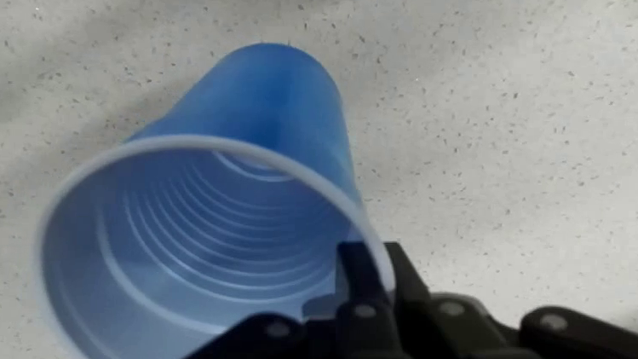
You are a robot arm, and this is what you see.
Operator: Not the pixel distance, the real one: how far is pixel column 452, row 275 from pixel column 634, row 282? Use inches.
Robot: 4.8 in
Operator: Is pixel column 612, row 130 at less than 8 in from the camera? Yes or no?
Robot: no
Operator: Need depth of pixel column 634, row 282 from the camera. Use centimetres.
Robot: 43.3 cm
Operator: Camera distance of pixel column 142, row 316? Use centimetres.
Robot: 17.8 cm
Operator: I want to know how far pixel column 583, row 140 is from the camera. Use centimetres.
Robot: 37.0 cm
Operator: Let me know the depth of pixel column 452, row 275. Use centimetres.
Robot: 42.0 cm
